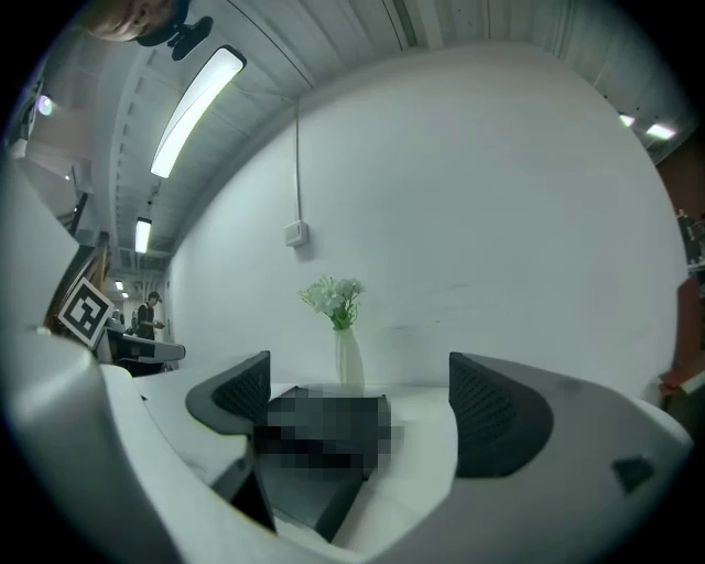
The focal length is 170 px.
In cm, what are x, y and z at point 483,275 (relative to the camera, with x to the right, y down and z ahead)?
(34.4, -0.7, 38.3)

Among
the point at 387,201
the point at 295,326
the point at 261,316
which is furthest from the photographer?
the point at 261,316

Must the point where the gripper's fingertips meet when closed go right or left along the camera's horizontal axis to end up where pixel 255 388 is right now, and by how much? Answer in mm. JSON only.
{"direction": "left", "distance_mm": 42}

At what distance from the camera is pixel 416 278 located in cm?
46.2

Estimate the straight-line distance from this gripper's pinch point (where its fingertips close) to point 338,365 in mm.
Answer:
347

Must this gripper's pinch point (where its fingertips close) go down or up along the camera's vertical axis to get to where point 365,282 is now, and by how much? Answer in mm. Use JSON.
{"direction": "up", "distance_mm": 40}

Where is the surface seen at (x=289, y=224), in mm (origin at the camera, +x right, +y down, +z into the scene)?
(-299, -248, 711)

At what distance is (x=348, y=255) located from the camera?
1.849ft

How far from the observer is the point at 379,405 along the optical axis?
272 millimetres

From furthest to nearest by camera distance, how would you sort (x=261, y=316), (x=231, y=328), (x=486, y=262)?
(x=231, y=328) → (x=261, y=316) → (x=486, y=262)

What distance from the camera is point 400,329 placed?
468 mm

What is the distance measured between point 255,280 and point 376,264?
64.8 centimetres

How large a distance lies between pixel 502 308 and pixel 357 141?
807 millimetres

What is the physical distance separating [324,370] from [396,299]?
37.5cm

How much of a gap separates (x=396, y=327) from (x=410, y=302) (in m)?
0.086

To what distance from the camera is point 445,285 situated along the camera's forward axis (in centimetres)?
42.6

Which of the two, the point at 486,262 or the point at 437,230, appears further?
the point at 437,230

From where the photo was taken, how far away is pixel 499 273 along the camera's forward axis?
1.193 ft

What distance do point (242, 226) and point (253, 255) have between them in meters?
0.275

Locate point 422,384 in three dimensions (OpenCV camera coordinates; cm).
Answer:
(19.8, 31.2, 41.9)

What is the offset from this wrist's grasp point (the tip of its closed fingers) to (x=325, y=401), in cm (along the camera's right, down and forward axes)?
(-5.7, 21.7, 20.8)

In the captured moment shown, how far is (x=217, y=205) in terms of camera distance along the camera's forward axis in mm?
1213

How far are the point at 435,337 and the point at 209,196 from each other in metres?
2.355

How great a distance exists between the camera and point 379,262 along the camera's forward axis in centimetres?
51.5

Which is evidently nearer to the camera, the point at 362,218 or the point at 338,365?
the point at 338,365

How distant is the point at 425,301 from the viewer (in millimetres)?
445
